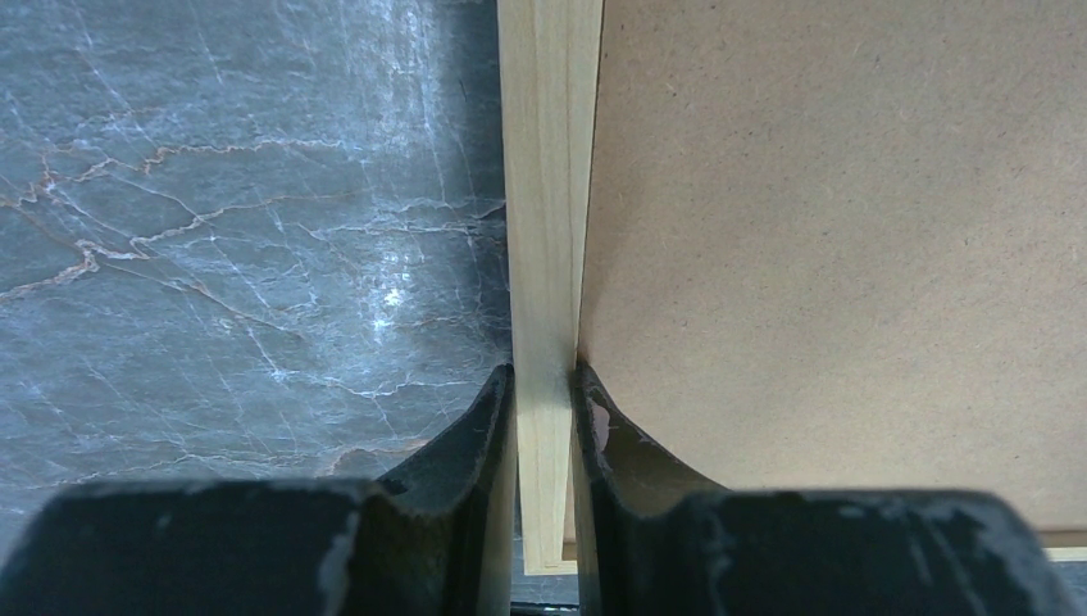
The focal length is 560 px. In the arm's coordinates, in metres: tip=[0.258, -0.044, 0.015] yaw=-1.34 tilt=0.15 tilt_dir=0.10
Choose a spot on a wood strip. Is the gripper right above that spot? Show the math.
Wood strip: at (549, 28)
Going straight down, the gripper lands at: (545, 378)
Error right in the image ≈ 0.002 m
Error up in the image ≈ 0.087 m
Image right, in the arm's axes = (cos(yaw), sin(yaw)) = (cos(-1.34), sin(-1.34)) = (0.229, -0.973)
Image up, in the arm's axes = (-sin(yaw), cos(yaw)) = (0.973, 0.229)
Move = error right · image right + error up · image up = 0.002 · (0.229, -0.973) + 0.087 · (0.973, 0.229) = (0.085, 0.018) m
Goal = tip + move = (0.258, -0.044) + (0.085, 0.018) = (0.343, -0.026) m
Distance to move = √(0.085² + 0.018²) = 0.087 m
Lined up (within 0.02 m)? 0.087 ≥ 0.02, so no
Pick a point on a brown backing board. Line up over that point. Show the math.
Brown backing board: at (836, 294)
Going straight down, the gripper lands at: (545, 378)
Error right in the image ≈ 0.072 m
Error up in the image ≈ 0.024 m
Image right, in the arm's axes = (cos(yaw), sin(yaw)) = (cos(-1.34), sin(-1.34)) = (0.229, -0.973)
Image up, in the arm's axes = (-sin(yaw), cos(yaw)) = (0.973, 0.229)
Move = error right · image right + error up · image up = 0.072 · (0.229, -0.973) + 0.024 · (0.973, 0.229) = (0.040, -0.065) m
Goal = tip + move = (0.258, -0.044) + (0.040, -0.065) = (0.298, -0.109) m
Distance to move = √(0.040² + (-0.065)²) = 0.076 m
Lined up to begin with (within 0.02 m)? 0.076 ≥ 0.02, so no
